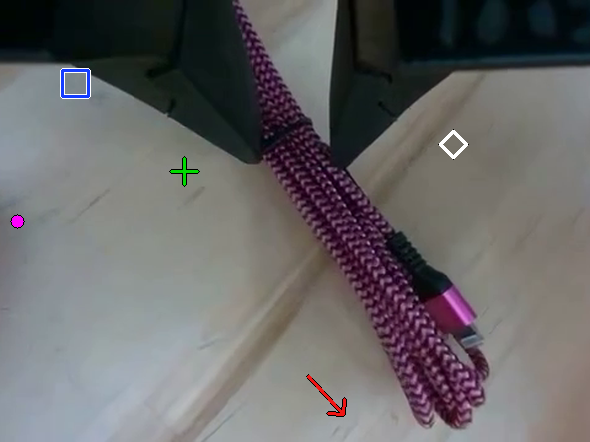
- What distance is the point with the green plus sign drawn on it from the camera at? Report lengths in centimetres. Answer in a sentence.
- Seen from the camera, the point with the green plus sign drawn on it lies at a depth of 12.3 centimeters.
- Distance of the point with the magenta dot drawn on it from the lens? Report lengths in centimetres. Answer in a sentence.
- From where the picture was taken, the point with the magenta dot drawn on it is about 11.7 centimeters away.
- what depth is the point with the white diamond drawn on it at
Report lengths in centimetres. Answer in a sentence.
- The camera sees the point with the white diamond drawn on it at a depth of 13.1 centimeters.
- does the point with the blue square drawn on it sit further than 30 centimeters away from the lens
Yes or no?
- No
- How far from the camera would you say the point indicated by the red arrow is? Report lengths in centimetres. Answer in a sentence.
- Along the camera's viewing axis, the point indicated by the red arrow is 11.2 centimeters out.
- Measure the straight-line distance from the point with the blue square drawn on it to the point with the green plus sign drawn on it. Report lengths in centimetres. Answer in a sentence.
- Taking depth into account, the point with the blue square drawn on it and the point with the green plus sign drawn on it are 4.3 centimeters apart.
